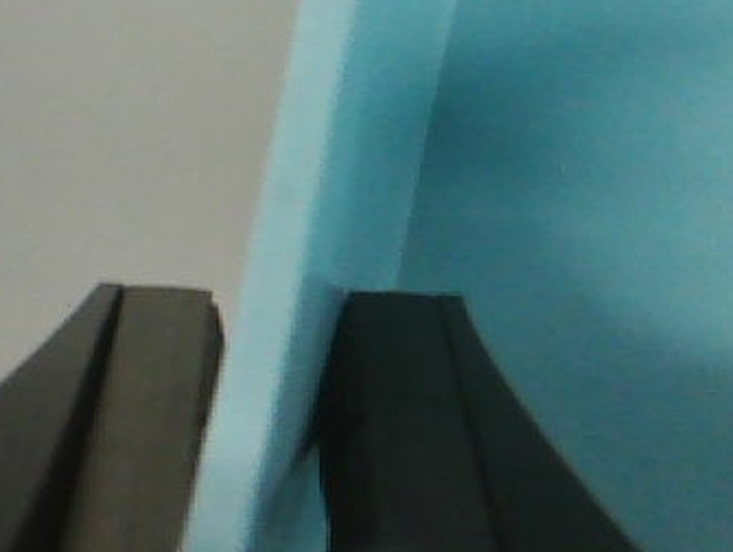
Prompt: What's the z-distance of pixel (515, 110) from the camera?
Response: About 17.4 centimeters.

Prompt: is the camera less than 20 centimeters away from pixel (576, 285)
Yes or no?
Response: Yes.

Prompt: Where along the depth axis is pixel (688, 121), counting from the camera?
Response: About 16.7 centimeters.

